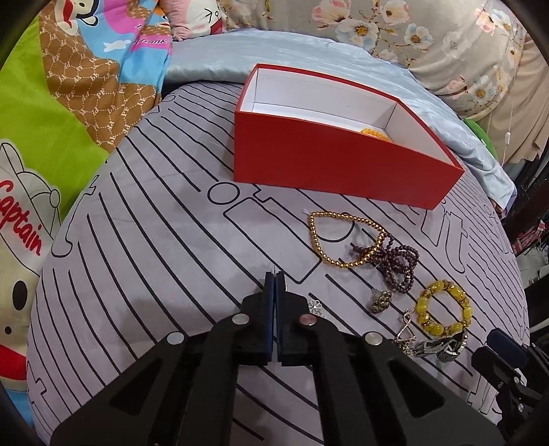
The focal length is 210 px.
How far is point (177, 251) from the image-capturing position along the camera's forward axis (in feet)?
0.434

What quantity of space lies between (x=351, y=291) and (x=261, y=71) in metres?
0.287

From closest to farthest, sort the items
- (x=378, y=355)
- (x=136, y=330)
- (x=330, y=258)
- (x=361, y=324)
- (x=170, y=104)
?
(x=378, y=355) < (x=136, y=330) < (x=361, y=324) < (x=330, y=258) < (x=170, y=104)

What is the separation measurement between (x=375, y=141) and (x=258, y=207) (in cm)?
10.4

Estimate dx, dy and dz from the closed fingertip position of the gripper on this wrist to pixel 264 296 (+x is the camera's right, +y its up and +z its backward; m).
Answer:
(-0.005, 0.000, 0.034)

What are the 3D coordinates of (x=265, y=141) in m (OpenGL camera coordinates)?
(-0.006, 0.058, -0.142)

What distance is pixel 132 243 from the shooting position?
0.128 metres

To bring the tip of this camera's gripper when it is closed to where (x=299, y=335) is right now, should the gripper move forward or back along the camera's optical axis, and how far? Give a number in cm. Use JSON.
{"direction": "back", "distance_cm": 5.7}

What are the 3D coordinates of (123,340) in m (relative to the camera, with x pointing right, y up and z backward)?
(-0.094, -0.073, -0.091)

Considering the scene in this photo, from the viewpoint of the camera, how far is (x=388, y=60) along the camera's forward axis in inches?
30.30

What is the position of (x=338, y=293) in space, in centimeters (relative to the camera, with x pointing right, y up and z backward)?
(4.4, -4.8, -13.4)

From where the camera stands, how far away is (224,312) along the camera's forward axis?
0.117m

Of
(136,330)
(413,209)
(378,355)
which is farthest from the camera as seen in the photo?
(413,209)

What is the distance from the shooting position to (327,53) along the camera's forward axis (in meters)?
0.598

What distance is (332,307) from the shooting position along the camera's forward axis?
0.421 ft

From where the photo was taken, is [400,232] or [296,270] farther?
[400,232]

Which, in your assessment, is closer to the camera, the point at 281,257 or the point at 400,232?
the point at 281,257

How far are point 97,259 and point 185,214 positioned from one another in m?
0.081

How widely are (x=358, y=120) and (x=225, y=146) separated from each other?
22.6 centimetres

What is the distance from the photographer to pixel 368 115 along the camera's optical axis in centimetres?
28.5

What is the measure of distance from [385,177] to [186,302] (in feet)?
0.599

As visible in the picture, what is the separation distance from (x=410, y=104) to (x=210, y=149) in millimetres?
481

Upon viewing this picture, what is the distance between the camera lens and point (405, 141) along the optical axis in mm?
250

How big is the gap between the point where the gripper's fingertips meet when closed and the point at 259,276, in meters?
0.010

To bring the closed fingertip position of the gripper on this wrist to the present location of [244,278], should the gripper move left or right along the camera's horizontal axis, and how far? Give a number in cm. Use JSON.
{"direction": "left", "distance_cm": 1.9}

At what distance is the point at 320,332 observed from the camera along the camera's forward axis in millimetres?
70

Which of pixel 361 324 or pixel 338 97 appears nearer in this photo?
pixel 361 324
